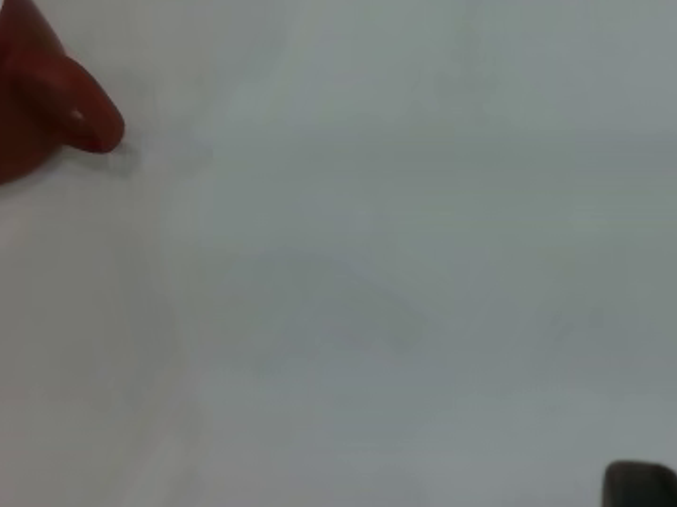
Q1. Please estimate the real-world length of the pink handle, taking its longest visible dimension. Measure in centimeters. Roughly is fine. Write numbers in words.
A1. Six centimetres

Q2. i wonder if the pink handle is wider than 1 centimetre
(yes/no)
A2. Yes

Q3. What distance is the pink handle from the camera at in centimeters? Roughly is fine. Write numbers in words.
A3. Fifty centimetres

